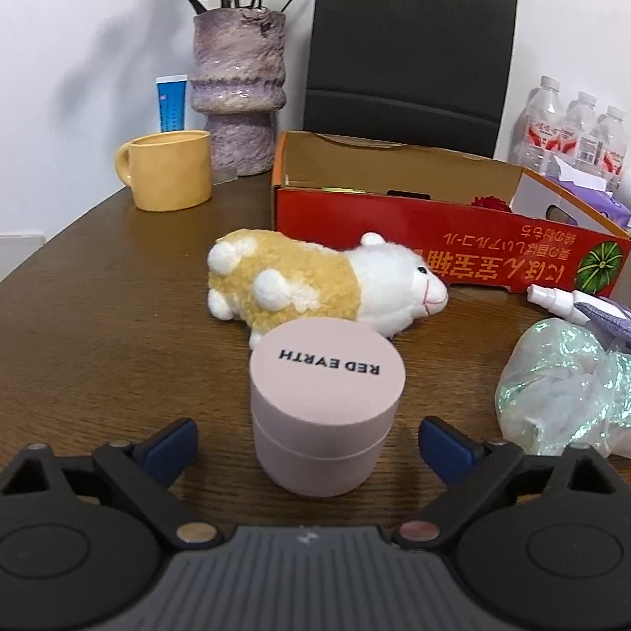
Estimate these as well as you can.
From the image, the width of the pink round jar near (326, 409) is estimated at five centimetres.
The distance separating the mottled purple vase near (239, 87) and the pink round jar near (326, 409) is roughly forty-five centimetres.
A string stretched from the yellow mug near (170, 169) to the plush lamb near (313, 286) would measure twenty-seven centimetres.
